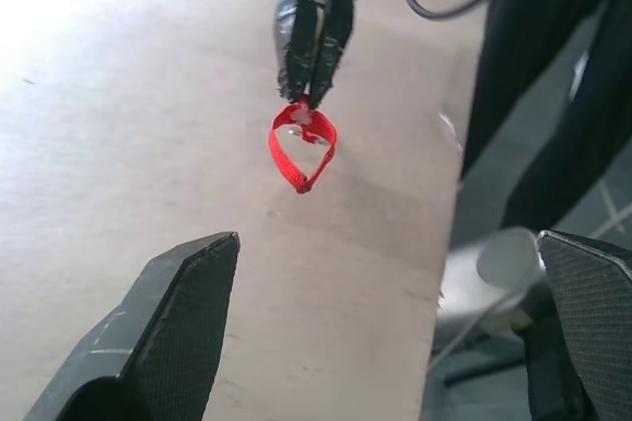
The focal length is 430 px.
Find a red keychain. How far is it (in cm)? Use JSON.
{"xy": [314, 125], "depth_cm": 23.6}
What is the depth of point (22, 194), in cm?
20.6
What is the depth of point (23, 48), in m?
0.27
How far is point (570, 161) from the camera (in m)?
0.92
